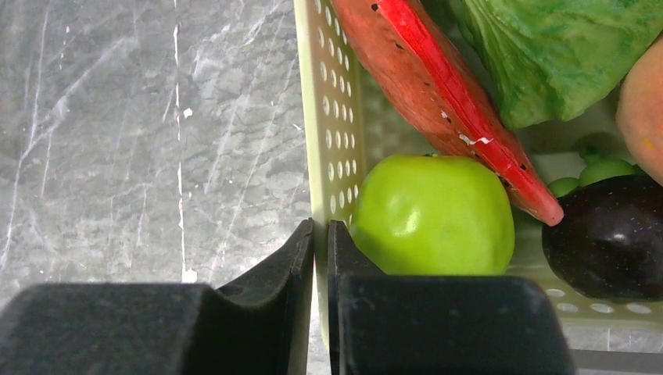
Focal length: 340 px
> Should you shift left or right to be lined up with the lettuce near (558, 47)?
Right
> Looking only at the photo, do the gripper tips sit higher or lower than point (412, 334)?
Higher
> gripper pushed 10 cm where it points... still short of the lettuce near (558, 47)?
No
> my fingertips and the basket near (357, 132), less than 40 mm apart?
No
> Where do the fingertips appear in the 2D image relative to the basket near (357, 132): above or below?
Below
